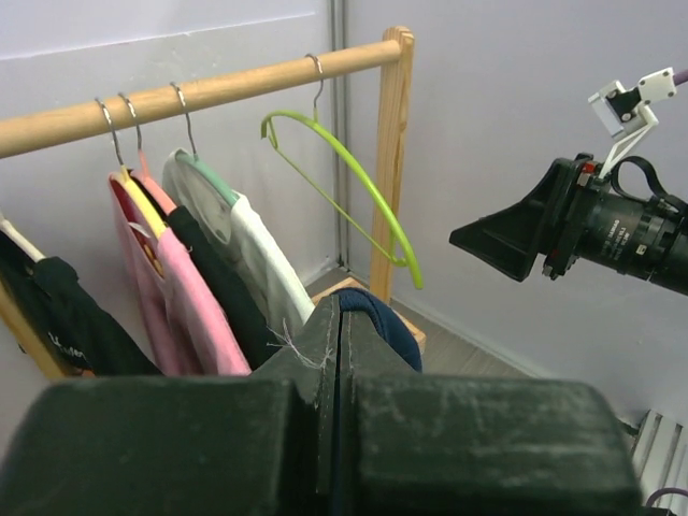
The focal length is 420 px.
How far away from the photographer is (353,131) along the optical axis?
0.92 metres

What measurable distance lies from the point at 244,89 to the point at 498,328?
709mm

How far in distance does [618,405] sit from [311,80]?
79.2 centimetres

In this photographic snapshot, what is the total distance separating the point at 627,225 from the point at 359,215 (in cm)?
75.3

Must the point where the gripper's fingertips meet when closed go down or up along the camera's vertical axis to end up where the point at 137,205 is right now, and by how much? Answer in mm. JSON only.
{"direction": "up", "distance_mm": 66}

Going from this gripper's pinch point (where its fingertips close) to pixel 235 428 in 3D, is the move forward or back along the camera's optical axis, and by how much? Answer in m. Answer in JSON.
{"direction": "back", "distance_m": 0.118}

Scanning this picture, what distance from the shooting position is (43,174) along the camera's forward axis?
556mm

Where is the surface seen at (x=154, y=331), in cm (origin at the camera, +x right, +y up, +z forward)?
(-23.5, -8.9, 51.8)

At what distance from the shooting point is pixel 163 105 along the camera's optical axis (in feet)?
1.29

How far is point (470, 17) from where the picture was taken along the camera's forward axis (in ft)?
2.11

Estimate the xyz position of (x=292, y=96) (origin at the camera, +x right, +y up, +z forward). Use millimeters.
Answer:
(-99, 314, 806)

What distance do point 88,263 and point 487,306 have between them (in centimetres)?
74.5

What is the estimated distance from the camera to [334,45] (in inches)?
32.15

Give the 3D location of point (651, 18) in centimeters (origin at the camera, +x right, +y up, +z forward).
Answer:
(37.3, 29.3, 50.7)

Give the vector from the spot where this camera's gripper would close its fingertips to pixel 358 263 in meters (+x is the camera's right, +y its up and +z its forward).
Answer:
(0.040, 0.007, 0.974)

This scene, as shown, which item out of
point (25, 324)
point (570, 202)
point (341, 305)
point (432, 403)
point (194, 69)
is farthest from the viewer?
point (194, 69)

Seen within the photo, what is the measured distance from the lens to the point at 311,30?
30.54 inches

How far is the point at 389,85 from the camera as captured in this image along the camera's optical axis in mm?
589

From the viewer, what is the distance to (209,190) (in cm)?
47.1

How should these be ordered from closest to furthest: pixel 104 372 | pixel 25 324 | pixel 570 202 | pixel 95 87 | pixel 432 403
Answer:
pixel 432 403
pixel 104 372
pixel 570 202
pixel 25 324
pixel 95 87

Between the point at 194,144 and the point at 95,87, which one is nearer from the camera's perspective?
the point at 95,87

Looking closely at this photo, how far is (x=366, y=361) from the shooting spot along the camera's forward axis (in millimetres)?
89

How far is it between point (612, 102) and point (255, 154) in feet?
2.03

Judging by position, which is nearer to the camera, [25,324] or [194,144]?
[25,324]

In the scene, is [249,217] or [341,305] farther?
[249,217]

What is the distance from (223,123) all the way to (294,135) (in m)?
0.17

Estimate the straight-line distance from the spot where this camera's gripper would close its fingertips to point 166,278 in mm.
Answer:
276
